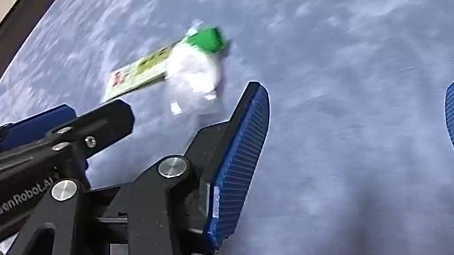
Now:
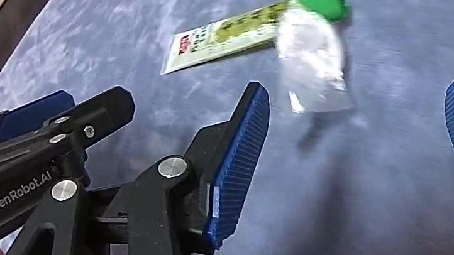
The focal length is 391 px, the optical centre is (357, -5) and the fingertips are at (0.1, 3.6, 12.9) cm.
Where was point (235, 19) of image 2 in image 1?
[149, 56]
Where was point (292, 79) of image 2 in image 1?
[175, 93]
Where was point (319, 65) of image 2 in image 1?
[197, 83]
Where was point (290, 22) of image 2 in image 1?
[176, 54]
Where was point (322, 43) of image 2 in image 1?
[201, 67]
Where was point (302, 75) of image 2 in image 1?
[183, 89]
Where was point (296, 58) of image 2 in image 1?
[179, 77]
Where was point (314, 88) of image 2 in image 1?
[191, 98]
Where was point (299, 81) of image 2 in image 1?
[180, 94]
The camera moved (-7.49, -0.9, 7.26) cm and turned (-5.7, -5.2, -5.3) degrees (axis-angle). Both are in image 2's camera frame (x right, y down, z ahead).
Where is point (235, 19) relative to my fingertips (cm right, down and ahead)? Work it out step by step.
Same point in image 1: (149, 56)
Lens distortion: too large to triangulate
Depth by eye ≈ 25.1 cm
Right of the camera ≈ -8.1 cm
Down from the camera ≈ 1.6 cm
Offset = (right, down, depth) − fingertips = (-8.1, 1.6, 25.1) − (0.1, 3.6, 12.9) = (-8.2, -2.0, 12.2) cm
Between the fingers? no
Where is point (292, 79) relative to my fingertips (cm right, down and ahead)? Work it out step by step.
Same point in image 1: (175, 93)
Lens distortion: too large to triangulate
Depth by eye ≈ 18.5 cm
Right of the camera = (x − centre x) × depth ÷ focal length = (292 − 357) × 18.5 ÷ 391 = -3.1 cm
Down from the camera = (y − centre y) × depth ÷ focal length = (79 − (-5)) × 18.5 ÷ 391 = 4.0 cm
Offset = (right, down, depth) − fingertips = (-3.1, 4.0, 18.5) − (0.1, 3.6, 12.9) = (-3.2, 0.4, 5.6) cm
Between the fingers? no
